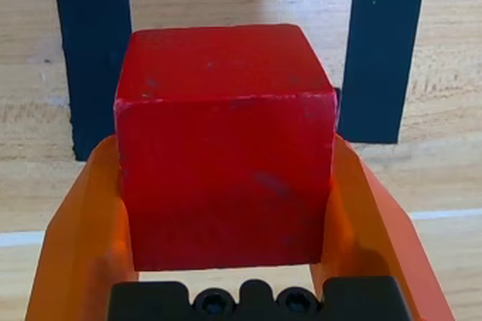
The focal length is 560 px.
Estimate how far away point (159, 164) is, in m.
0.11
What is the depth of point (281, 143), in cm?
10.2
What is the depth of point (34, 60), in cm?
15.9
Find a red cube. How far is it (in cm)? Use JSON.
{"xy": [228, 109], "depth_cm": 10.0}
